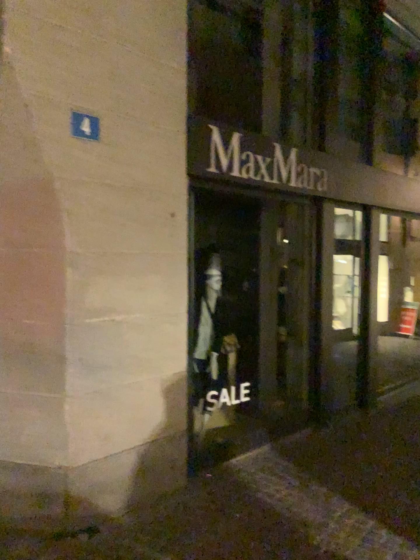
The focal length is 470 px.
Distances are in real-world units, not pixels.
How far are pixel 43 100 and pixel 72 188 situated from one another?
0.51 meters

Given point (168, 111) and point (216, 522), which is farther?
point (168, 111)

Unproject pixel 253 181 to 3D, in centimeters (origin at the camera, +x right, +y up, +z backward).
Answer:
(40, 82, -417)

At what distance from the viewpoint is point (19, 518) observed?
9.62ft

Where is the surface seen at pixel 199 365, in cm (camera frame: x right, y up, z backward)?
(-10, -89, -457)

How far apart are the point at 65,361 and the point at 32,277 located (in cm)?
55

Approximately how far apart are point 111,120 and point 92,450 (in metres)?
2.13

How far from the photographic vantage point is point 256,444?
4.38 m

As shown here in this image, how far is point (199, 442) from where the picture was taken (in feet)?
13.6

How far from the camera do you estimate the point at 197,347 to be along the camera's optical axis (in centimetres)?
477

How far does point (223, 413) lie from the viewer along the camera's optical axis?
4512 mm

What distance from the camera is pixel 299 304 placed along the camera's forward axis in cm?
499

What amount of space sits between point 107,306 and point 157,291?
436 millimetres

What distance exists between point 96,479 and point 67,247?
1505 mm

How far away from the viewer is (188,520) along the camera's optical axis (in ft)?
10.0

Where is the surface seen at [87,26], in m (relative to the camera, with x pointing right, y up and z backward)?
(-0.74, 1.52, -2.87)

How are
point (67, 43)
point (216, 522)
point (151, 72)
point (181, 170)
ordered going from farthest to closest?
1. point (181, 170)
2. point (151, 72)
3. point (216, 522)
4. point (67, 43)

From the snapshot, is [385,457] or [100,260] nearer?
[100,260]

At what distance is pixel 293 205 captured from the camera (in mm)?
4910

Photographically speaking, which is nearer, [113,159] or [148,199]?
[113,159]

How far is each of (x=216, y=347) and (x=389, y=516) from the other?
2239 millimetres

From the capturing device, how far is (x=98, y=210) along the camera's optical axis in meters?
2.98

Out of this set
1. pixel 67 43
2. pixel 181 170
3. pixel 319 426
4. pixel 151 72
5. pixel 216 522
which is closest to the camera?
pixel 67 43
